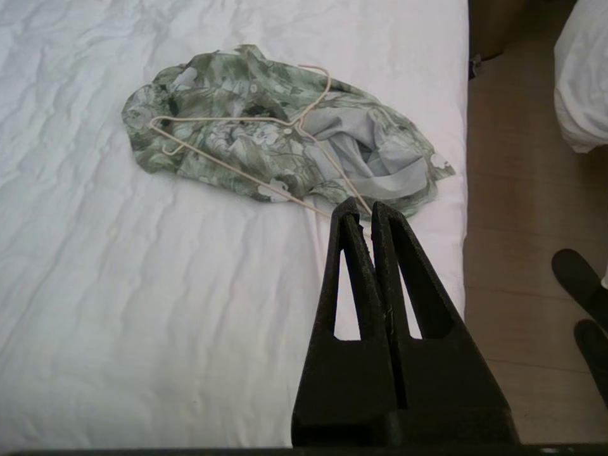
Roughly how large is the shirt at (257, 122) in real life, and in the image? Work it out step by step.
Real size ≈ 53.4 cm
Opposite edges: (135, 91), (452, 174)
Apparent size = √((452 - 135)² + (174 - 91)²) = 328 px
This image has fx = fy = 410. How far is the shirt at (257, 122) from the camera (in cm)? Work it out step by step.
Distance from the camera = focal length · real size / apparent size = 410 · 53.4 / 328 = 66.8 cm
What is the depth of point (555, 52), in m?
1.100
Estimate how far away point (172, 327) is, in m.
0.527
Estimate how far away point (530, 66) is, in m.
1.587
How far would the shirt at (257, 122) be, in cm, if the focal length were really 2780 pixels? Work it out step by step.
Distance from the camera = focal length · real size / apparent size = 2780 · 53.4 / 328 = 452.6 cm
